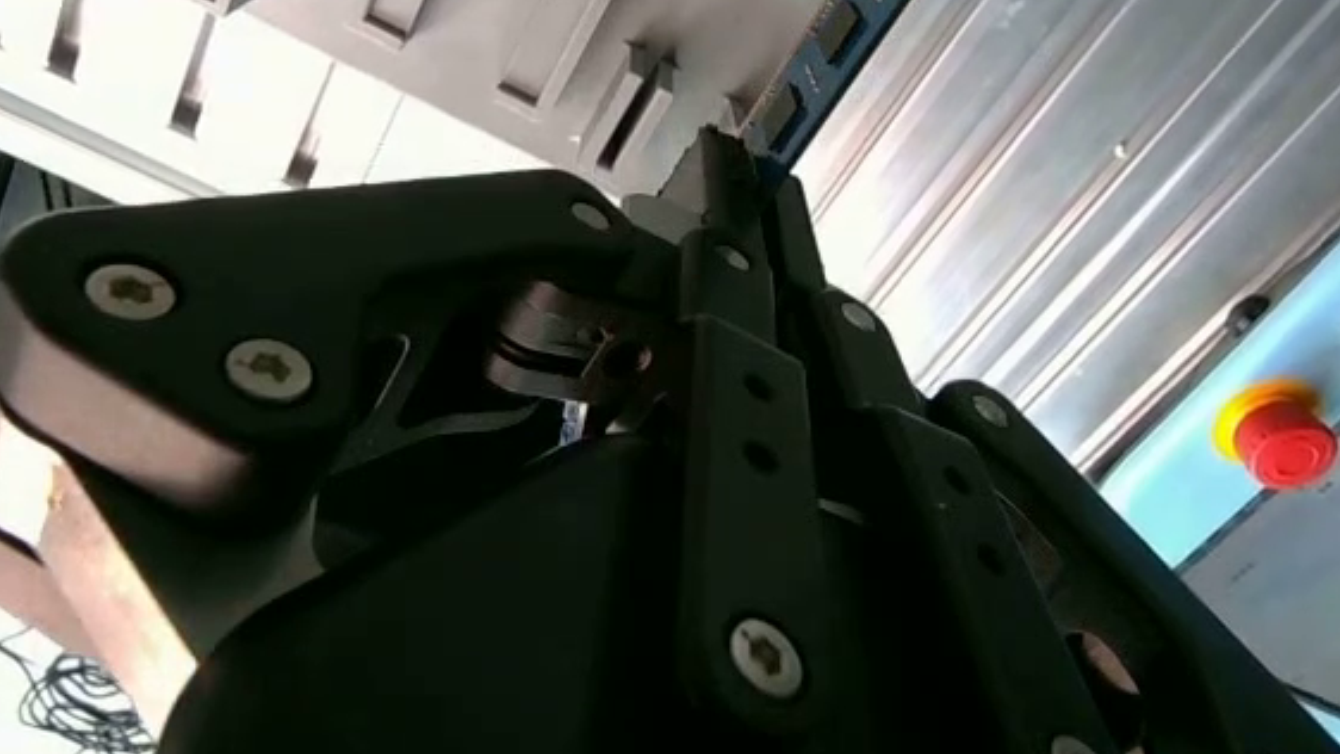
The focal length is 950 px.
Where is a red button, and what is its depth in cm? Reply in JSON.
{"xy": [1283, 442], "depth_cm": 31.3}
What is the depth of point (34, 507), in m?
0.077
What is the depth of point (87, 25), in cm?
29.5
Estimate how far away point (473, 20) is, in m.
0.286
